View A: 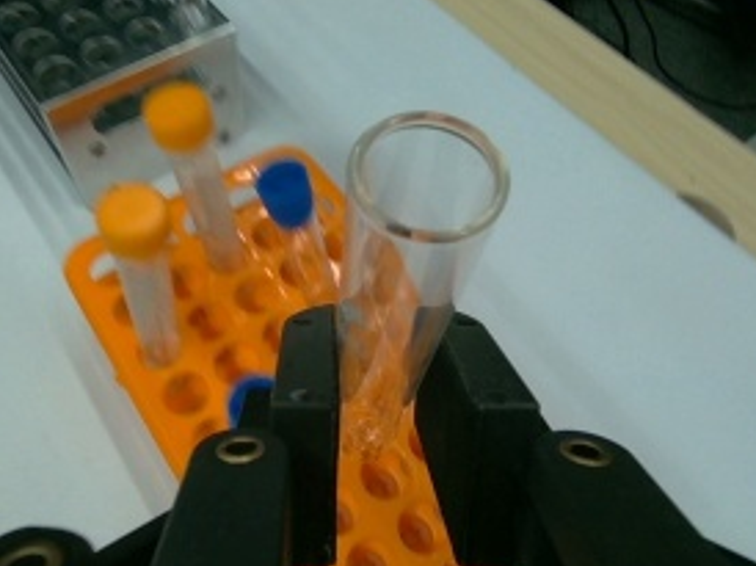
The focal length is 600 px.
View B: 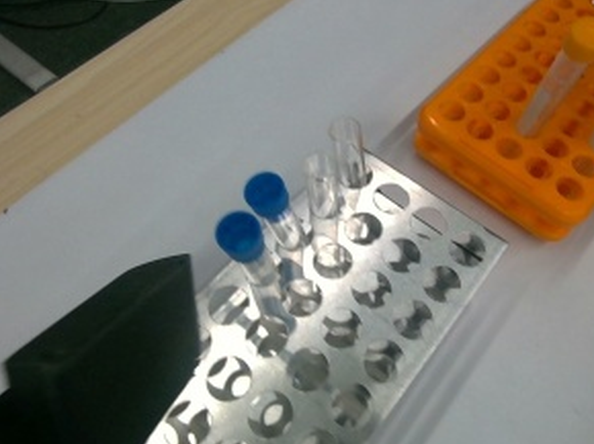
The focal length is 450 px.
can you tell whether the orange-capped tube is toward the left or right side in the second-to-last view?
left

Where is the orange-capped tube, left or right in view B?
right

